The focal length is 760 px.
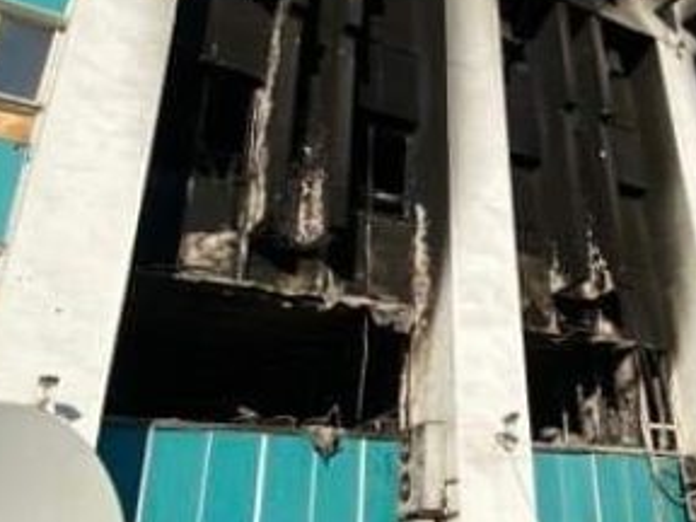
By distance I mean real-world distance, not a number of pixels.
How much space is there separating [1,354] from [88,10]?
5732 mm

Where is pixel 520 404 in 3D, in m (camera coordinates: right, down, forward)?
(3.27, 2.57, 14.03)

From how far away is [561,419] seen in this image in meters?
17.2

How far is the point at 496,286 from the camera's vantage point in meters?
14.8

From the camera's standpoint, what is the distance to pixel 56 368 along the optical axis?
10874 mm

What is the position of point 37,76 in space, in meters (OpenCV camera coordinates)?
(-4.86, -3.09, 13.15)

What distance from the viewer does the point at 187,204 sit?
44.3ft

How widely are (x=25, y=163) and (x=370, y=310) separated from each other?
609 centimetres

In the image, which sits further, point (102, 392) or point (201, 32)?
point (201, 32)

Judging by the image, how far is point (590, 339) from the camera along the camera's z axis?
16758 mm

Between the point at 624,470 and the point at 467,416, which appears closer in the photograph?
the point at 467,416

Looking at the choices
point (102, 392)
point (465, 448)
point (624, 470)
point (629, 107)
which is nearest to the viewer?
point (102, 392)

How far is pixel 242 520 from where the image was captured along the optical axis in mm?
12506

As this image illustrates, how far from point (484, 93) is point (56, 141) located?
880 centimetres

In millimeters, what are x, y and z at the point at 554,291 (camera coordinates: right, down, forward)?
(4659, 641, 16506)

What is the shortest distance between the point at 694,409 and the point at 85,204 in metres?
13.3

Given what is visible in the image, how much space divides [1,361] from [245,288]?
12.6ft

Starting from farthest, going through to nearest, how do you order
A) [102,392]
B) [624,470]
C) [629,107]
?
[629,107]
[624,470]
[102,392]

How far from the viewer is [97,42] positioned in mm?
12858

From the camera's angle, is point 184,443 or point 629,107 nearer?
point 184,443

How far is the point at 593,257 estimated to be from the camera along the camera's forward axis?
1705cm

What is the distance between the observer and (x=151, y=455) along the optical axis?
12.3 meters

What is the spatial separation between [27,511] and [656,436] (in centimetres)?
1317
